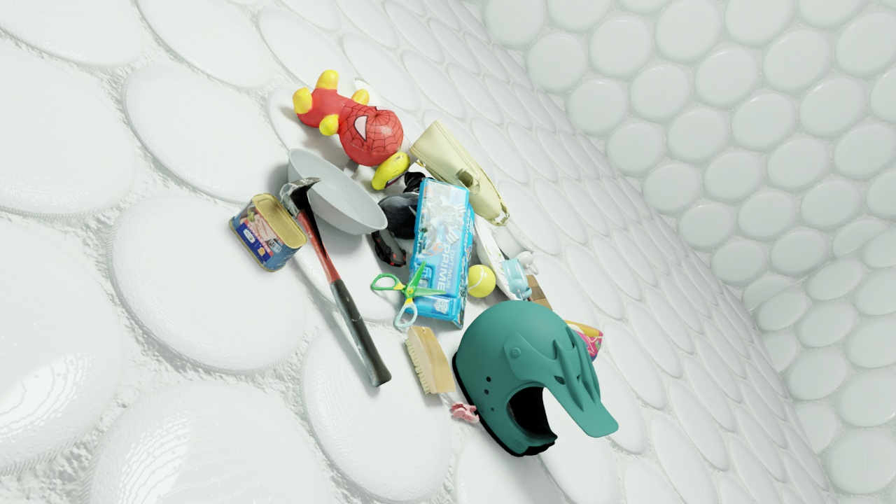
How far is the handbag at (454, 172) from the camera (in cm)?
129.4
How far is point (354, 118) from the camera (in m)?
1.159
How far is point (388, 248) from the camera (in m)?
1.118
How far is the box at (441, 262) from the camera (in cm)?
115.3
